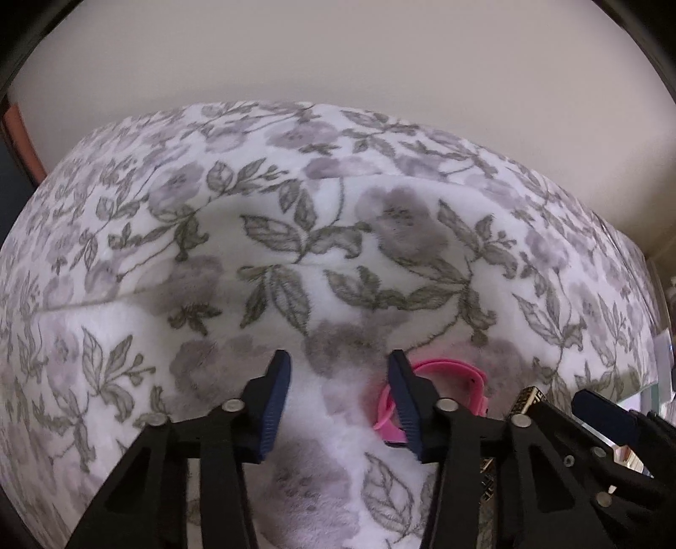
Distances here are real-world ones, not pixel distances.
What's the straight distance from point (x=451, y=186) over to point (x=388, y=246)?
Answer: 10.1 cm.
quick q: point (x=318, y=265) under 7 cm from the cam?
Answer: No.
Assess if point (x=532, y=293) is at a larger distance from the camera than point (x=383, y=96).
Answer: No.
